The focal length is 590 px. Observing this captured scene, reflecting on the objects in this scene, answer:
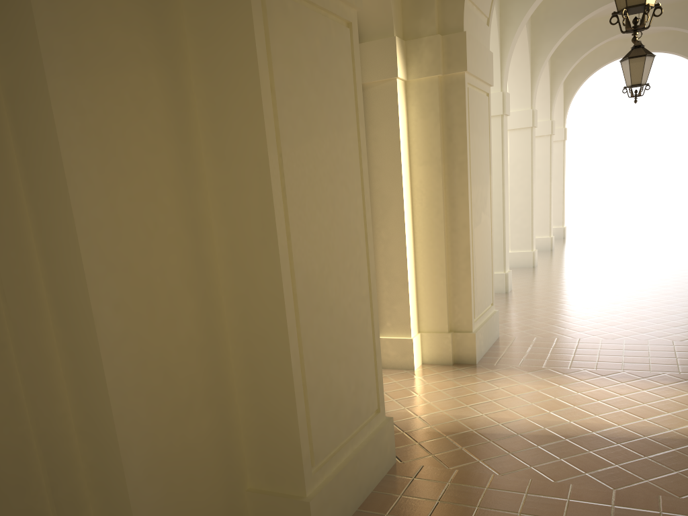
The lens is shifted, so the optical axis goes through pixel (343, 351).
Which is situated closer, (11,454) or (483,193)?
(11,454)

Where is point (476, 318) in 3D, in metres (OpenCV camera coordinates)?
(1.81, -0.45, 8.02)

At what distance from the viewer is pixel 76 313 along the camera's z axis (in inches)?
112

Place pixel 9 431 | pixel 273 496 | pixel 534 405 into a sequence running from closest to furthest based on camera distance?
pixel 9 431, pixel 273 496, pixel 534 405

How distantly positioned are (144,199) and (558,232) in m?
21.8

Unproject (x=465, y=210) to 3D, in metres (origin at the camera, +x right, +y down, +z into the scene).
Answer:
(1.51, -1.76, 7.34)

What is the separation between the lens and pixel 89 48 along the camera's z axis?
2.73 metres

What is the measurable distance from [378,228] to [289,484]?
4424mm

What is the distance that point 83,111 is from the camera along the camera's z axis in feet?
8.91

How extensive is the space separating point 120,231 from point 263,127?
38.6 inches

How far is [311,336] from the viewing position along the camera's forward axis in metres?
3.81

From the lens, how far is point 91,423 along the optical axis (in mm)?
3024

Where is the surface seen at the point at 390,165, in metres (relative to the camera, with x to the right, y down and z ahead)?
(0.56, -2.27, 7.19)

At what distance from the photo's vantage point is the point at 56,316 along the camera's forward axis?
2.92 meters

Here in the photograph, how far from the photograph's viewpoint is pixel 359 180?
439 centimetres

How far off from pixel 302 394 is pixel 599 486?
2446 millimetres

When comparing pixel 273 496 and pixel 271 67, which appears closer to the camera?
pixel 271 67

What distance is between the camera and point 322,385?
13.1ft

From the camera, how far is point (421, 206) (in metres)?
7.46

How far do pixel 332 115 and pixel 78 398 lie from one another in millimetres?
2433

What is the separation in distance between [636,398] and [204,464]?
4.65 meters

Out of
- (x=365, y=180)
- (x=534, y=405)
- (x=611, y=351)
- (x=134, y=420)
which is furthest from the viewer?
(x=611, y=351)
